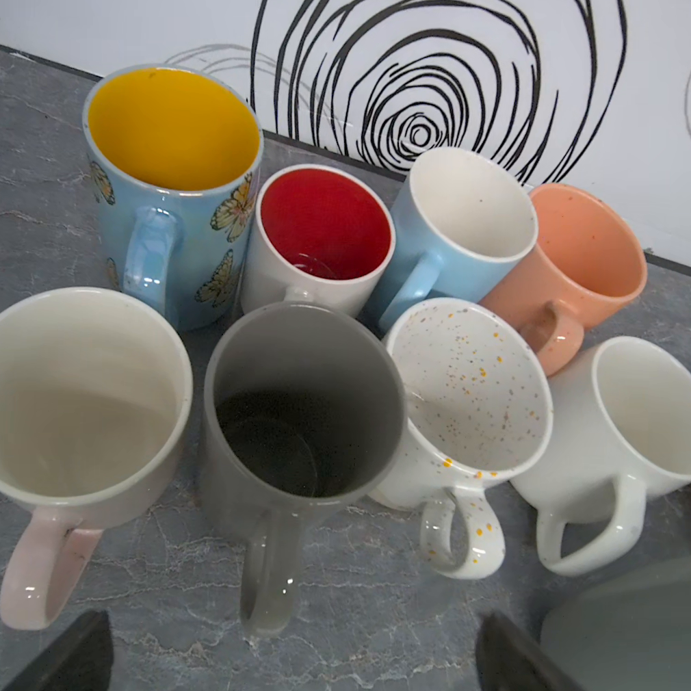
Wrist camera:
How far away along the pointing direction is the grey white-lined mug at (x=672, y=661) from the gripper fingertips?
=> Roughly 5.6 centimetres.
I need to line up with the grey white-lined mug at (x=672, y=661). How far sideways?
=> Roughly 15.9 centimetres right for the grey white-lined mug at (x=672, y=661).
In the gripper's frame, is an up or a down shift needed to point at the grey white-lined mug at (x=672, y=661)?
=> For pointing at the grey white-lined mug at (x=672, y=661), the required vertical shift in gripper coordinates is down.
